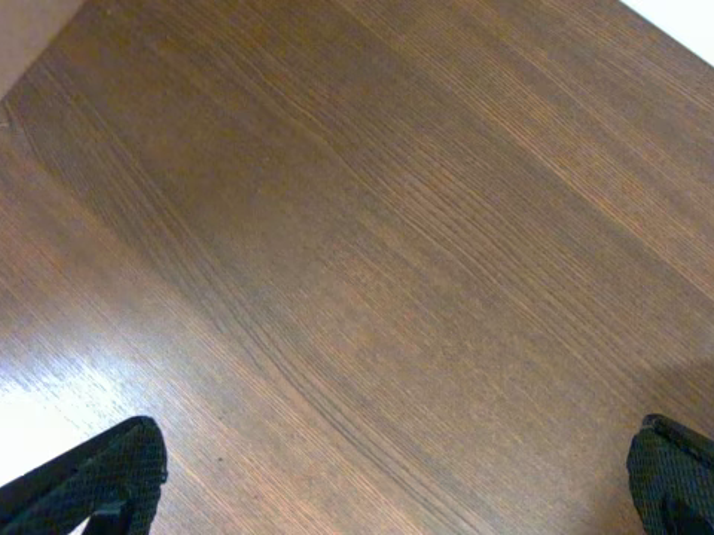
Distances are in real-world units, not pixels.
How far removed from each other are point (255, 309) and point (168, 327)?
76mm

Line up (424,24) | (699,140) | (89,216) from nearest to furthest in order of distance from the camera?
(699,140), (424,24), (89,216)

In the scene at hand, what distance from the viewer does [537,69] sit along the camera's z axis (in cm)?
38.4

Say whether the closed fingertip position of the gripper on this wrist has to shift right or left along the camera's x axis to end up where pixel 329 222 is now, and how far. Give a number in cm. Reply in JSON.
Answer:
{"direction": "left", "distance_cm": 3.1}

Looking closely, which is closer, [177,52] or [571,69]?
[571,69]

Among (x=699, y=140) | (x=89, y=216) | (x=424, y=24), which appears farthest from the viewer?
(x=89, y=216)

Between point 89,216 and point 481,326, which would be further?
point 89,216

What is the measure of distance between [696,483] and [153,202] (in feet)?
1.443

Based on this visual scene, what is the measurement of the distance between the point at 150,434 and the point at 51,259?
42.0cm

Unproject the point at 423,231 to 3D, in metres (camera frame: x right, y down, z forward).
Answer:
(0.055, -0.029, 0.389)

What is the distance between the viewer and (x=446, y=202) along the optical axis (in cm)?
38.8

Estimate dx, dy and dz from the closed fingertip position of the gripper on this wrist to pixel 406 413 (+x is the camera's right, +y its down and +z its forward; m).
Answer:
(0.031, 0.081, 0.282)

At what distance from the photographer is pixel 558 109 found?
1.239ft

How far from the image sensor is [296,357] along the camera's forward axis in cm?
39.8

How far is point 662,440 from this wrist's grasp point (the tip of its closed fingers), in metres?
0.047

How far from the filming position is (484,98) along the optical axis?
0.391 m

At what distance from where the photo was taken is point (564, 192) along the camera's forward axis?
1.215 ft

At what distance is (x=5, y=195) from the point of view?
46.4cm

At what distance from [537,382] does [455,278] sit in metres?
0.102

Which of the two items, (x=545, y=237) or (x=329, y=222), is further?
(x=329, y=222)

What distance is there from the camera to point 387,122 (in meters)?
0.404

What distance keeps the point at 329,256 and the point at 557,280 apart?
0.601 feet

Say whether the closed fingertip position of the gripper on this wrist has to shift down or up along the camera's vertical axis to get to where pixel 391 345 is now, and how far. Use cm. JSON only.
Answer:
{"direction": "down", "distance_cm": 2.8}

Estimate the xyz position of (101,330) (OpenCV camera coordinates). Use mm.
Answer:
(-215, 54, 433)

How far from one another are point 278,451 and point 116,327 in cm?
17.4

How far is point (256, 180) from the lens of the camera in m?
0.420

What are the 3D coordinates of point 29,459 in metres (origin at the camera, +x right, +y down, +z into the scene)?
(-0.273, 0.162, 0.433)
